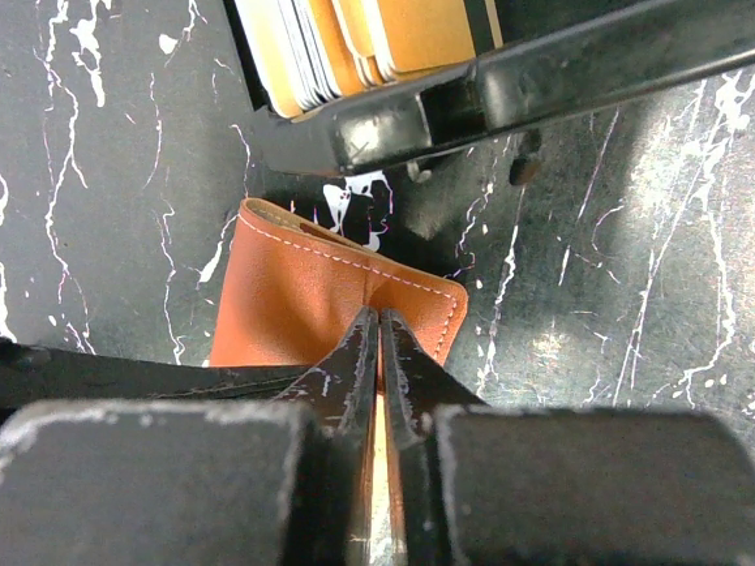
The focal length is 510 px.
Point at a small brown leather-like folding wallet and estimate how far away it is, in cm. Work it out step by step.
Location: (296, 284)
Opposite edges: (224, 280), (460, 323)
Apparent span = √((460 - 224)² + (323 - 280)²) = 240 px
Real span ≈ 7.7 cm
Distance from the camera = focal length · real span / apparent span = 510 · 7.7 / 240 = 16.4 cm
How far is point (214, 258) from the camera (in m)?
0.178
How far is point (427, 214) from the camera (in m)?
0.150
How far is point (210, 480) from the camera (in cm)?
3.5
